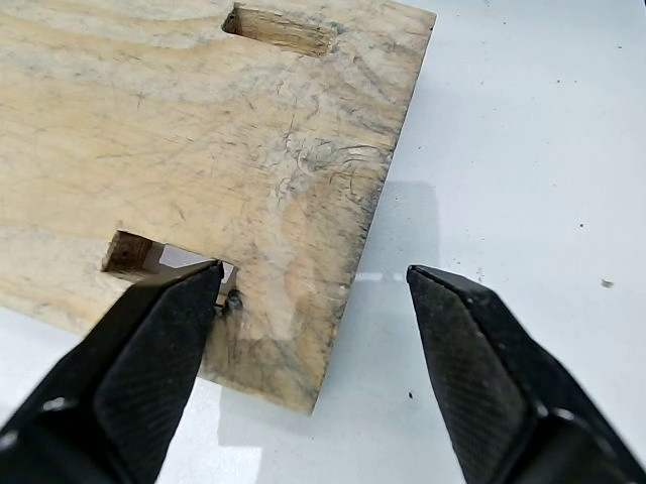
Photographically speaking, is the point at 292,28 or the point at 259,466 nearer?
the point at 259,466

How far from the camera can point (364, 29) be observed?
0.119 meters

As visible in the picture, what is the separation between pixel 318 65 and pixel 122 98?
0.070m

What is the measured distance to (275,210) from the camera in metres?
0.100

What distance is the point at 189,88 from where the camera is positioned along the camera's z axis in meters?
0.110

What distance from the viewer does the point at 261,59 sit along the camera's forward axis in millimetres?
112

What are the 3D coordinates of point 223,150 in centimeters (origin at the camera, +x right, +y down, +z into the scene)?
(-3.4, -3.7, 10.5)

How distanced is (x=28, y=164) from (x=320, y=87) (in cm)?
10.1

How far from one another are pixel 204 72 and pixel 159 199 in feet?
0.166

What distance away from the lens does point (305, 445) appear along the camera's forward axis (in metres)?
0.096

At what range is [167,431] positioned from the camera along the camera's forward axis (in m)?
0.068

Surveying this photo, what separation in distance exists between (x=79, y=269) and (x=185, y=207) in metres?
0.036

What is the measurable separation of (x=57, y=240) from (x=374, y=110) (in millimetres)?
116

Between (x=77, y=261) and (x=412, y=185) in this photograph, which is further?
(x=412, y=185)

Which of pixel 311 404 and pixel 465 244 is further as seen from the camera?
pixel 465 244

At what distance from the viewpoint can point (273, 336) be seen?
0.294ft

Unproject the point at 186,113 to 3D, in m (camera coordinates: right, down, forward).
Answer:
(-0.048, -0.051, 0.107)

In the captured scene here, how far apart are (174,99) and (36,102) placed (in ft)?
0.154

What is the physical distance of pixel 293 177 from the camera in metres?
0.102

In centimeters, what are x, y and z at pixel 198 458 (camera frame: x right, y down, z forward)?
(-3.8, 6.1, 9.4)

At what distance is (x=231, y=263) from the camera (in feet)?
0.320
